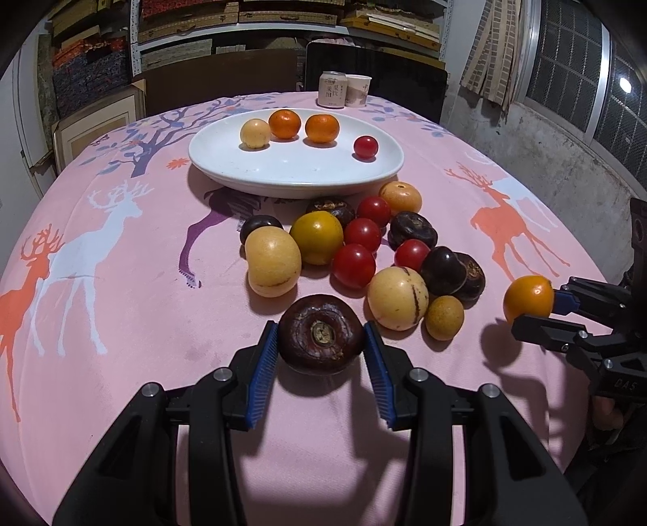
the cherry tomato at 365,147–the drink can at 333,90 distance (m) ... 0.31
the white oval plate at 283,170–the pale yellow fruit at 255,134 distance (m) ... 0.07
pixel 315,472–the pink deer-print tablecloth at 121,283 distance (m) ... 0.18
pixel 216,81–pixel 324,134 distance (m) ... 1.15
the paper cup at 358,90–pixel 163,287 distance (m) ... 0.58
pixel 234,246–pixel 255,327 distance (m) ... 0.07
